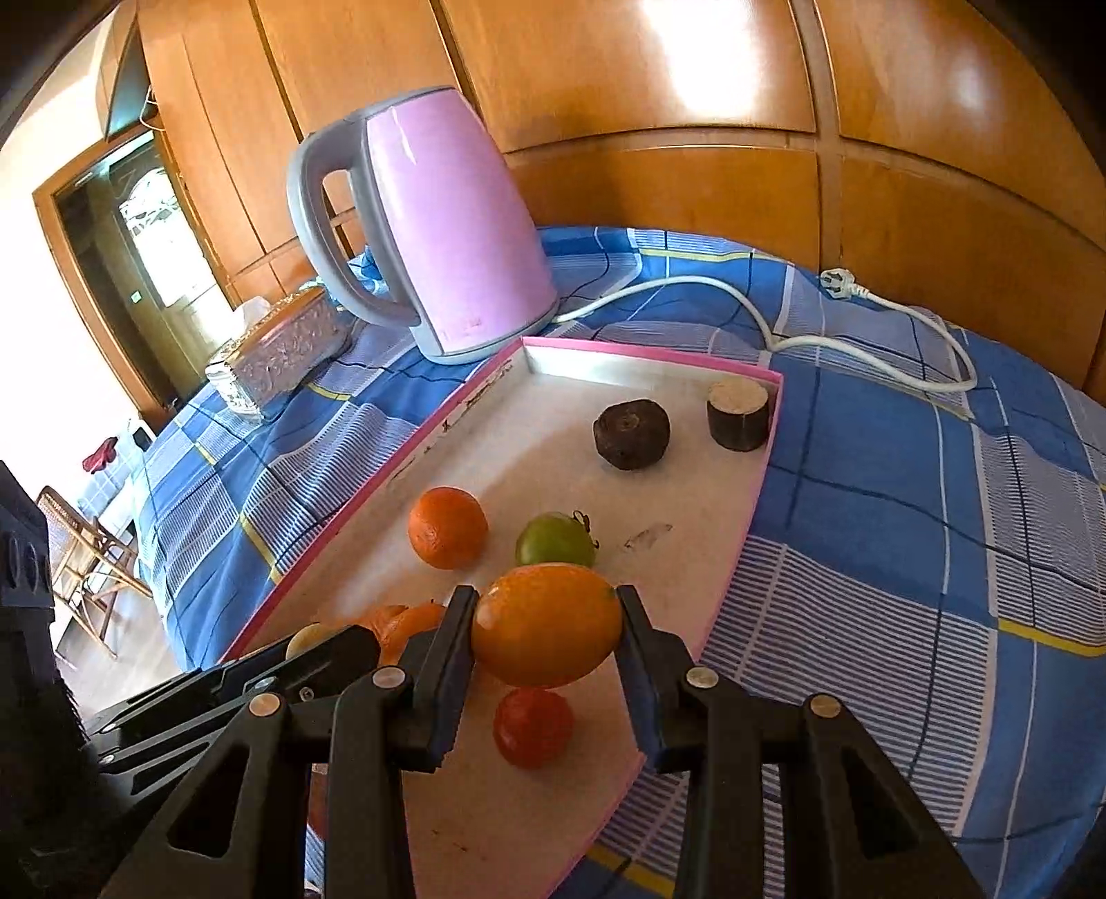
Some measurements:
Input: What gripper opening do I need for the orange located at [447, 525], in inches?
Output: 1.5 in.
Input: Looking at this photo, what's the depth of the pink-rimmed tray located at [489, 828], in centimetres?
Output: 11.8 cm.
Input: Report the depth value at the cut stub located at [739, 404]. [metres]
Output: 0.202 m.
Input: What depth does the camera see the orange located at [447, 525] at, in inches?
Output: 7.3 in.
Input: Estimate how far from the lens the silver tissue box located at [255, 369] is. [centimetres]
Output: 39.0 cm.
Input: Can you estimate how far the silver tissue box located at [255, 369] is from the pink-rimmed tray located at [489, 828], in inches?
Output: 19.1 in.
